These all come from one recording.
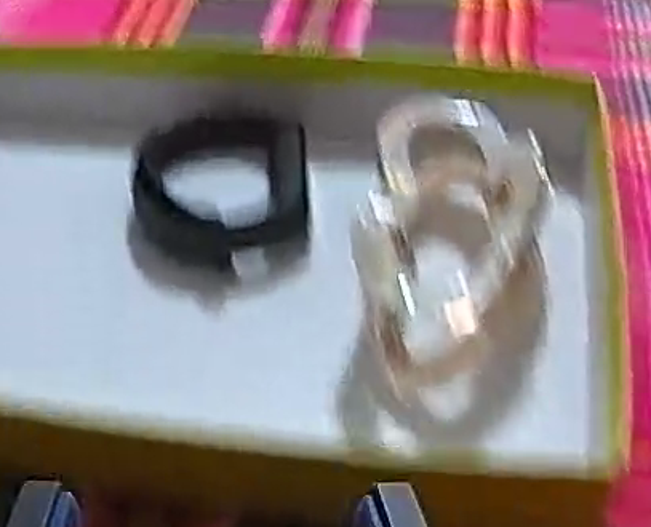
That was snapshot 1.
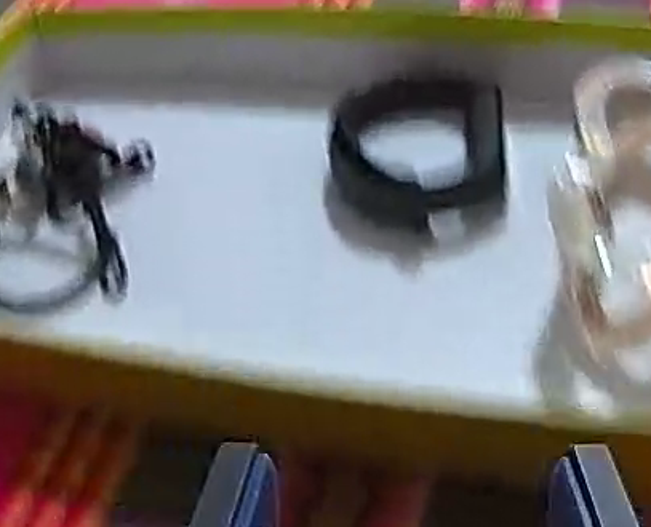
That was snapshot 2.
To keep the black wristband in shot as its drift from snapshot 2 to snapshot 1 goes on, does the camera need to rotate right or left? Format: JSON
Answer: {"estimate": "left"}
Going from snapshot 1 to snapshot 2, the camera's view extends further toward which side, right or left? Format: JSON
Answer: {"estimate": "left"}
